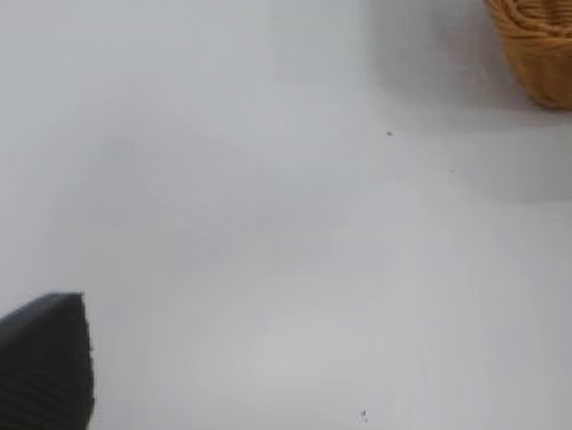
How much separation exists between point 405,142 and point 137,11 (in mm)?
208

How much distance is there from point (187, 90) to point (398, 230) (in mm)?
160

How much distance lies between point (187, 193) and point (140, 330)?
0.080 meters

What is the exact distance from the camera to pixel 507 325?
359mm

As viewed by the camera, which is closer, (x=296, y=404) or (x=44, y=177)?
(x=296, y=404)

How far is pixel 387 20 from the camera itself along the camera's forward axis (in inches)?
19.29

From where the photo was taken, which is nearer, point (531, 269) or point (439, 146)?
point (531, 269)

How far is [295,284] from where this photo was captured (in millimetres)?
385

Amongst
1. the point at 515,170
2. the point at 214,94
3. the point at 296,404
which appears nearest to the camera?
the point at 296,404

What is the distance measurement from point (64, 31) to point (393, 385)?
318 millimetres

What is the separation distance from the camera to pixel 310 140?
437 mm

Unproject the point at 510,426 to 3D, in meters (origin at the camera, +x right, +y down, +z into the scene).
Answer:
(0.096, 0.091, 0.333)

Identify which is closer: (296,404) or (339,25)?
(296,404)

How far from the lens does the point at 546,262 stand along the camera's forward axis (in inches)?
14.76

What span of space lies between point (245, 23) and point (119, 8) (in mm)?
86

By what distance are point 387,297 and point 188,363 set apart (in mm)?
96

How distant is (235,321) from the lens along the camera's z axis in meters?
0.377

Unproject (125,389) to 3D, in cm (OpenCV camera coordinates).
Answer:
(-7.1, 7.7, 36.5)

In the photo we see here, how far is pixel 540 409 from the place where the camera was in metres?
0.336

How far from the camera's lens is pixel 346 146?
17.03 inches

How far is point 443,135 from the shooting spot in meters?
0.428

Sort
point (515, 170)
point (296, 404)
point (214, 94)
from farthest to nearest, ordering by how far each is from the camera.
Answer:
point (214, 94)
point (515, 170)
point (296, 404)

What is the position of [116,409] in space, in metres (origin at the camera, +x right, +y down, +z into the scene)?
(-0.074, 0.085, 0.360)
